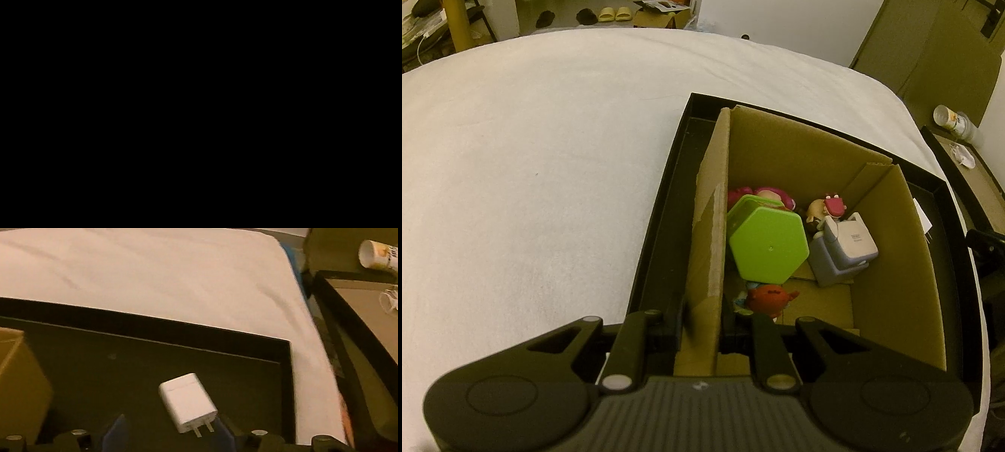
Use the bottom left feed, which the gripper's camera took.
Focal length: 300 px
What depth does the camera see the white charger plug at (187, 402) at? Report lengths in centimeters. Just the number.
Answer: 26.8
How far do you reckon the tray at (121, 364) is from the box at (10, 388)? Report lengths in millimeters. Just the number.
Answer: 144
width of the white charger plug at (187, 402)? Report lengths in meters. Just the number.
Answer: 0.040
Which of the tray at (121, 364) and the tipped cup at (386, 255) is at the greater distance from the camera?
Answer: tipped cup
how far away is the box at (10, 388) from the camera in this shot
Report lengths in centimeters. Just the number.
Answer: 19.4
